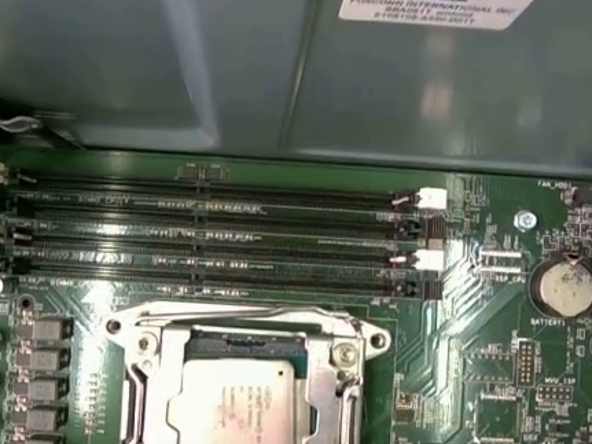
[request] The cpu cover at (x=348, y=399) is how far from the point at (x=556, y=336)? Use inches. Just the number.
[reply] 3.2
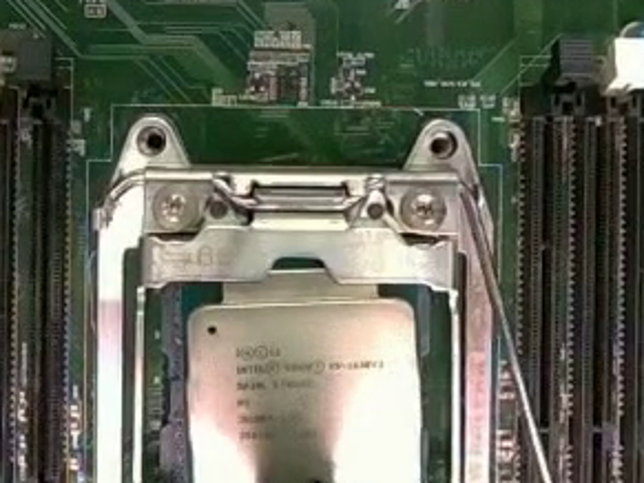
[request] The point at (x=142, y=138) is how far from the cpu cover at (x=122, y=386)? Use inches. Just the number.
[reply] 1.9
